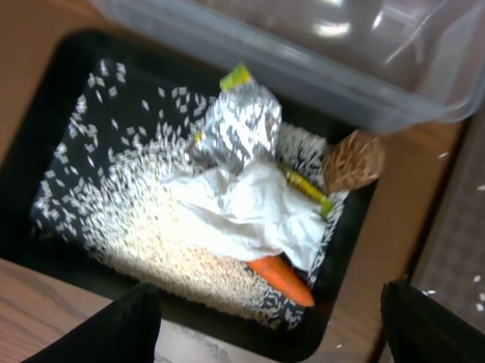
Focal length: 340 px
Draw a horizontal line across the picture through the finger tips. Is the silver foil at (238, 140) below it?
no
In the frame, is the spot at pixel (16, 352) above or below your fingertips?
below
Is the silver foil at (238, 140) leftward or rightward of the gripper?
left
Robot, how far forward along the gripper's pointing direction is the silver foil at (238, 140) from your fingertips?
0.188 m
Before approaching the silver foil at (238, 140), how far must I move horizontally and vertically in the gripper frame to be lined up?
left by 0.026 m and down by 0.020 m
